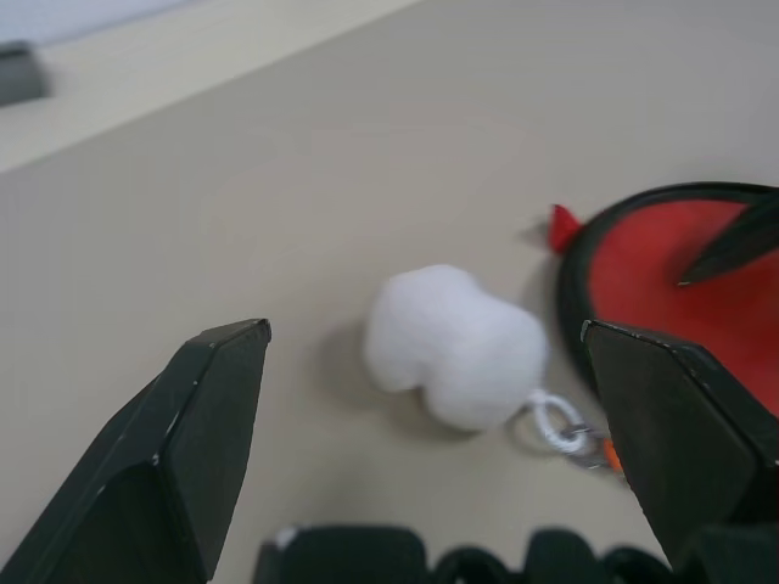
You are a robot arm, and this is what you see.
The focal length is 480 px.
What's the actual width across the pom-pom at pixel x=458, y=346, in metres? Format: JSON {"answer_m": 0.047}
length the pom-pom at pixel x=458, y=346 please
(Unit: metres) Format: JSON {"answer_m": 0.068}
